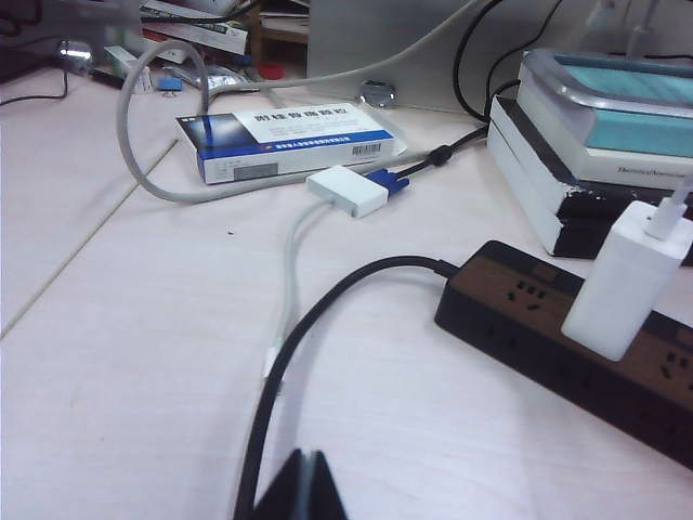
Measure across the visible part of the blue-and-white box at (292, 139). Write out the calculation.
True span ≈ 18.5 cm
Opposite edges: (195, 150), (386, 130)
Span in pixels = √((386 - 195)² + (150 - 130)²) = 192 px
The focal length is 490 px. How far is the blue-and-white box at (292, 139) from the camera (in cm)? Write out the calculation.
Distance from the camera = focal length × true span / span in pixels = 490 × 18.5 / 192 = 47.2 cm
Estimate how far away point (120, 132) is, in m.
0.34
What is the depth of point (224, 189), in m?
0.41
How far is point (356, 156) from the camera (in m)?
0.47
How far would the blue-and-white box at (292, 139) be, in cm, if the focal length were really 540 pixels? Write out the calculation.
Distance from the camera = focal length × true span / span in pixels = 540 × 18.5 / 192 = 52.0 cm
